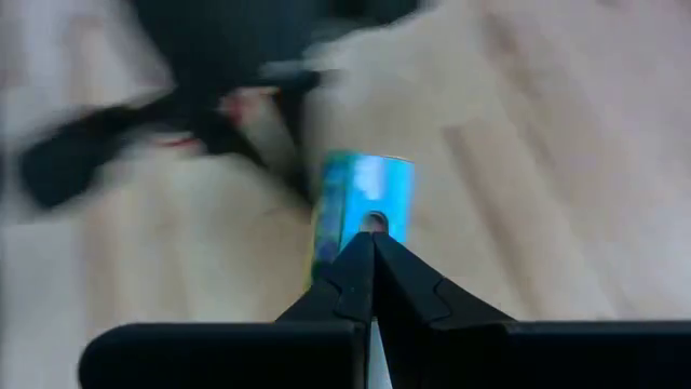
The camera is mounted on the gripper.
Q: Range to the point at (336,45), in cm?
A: It's roughly 23 centimeters from the lens.
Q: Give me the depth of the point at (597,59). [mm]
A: Roughly 199 millimeters.
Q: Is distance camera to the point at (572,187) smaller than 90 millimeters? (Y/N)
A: N
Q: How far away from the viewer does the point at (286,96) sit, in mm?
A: The depth is 150 millimeters.
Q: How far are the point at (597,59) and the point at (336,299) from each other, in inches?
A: About 9 inches.
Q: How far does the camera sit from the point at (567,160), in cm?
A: 19 centimeters, roughly.
